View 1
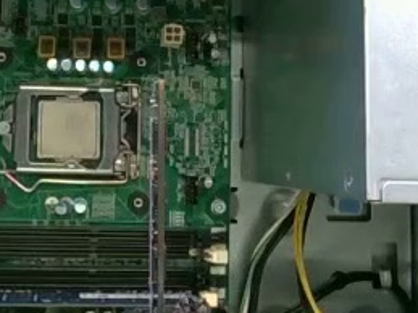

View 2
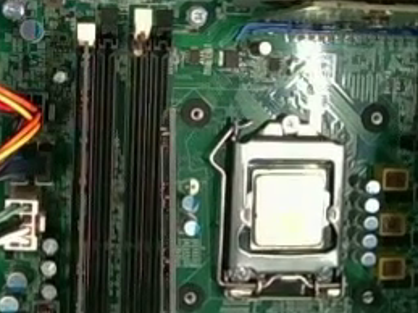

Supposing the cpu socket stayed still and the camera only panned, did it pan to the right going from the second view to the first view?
yes

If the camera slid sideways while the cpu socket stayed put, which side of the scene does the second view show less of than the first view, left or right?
right

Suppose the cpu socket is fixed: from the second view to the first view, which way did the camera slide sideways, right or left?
right

